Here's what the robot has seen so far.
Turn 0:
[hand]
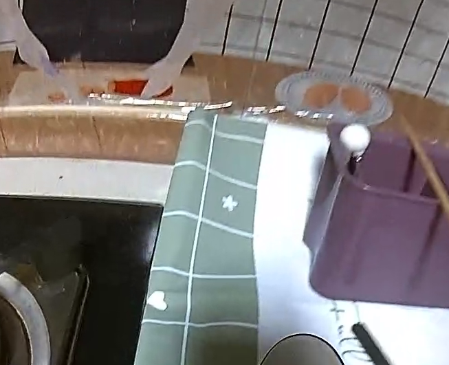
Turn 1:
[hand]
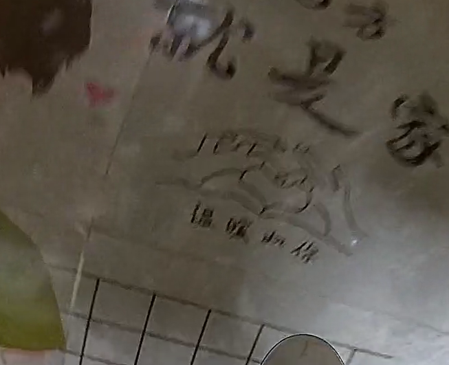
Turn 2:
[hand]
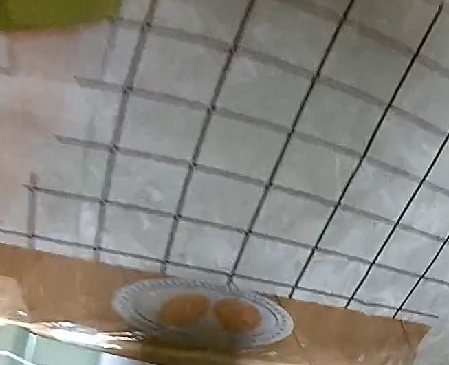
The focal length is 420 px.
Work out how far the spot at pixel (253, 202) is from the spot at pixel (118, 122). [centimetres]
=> Somewhere around 8.2 centimetres.
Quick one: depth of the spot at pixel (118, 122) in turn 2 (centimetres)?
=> Roughly 20.1 centimetres.
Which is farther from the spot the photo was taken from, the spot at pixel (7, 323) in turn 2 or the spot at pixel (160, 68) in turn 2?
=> It would be the spot at pixel (7, 323) in turn 2.
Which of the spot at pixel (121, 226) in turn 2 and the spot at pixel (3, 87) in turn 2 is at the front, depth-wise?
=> The spot at pixel (3, 87) in turn 2.
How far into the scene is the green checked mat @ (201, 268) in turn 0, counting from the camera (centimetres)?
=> The camera is 31.6 centimetres from the green checked mat @ (201, 268) in turn 0.
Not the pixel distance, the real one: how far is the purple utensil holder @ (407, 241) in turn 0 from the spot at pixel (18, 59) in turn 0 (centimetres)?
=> It comes to 39.4 centimetres.
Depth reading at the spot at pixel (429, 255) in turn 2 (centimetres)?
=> The spot at pixel (429, 255) in turn 2 sits about 24.4 centimetres away.
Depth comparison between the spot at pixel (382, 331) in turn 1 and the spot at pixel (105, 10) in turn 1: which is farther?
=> That would be the spot at pixel (382, 331) in turn 1.
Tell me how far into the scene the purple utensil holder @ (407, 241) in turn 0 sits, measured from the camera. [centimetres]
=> It's about 26.9 centimetres away.
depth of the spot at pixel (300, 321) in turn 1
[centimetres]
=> I'd say 29.6 centimetres.
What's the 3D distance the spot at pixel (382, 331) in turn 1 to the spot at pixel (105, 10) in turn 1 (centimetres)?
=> About 31.7 centimetres.
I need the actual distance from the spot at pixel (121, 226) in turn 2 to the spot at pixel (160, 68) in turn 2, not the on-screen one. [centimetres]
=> I get 8.8 centimetres.
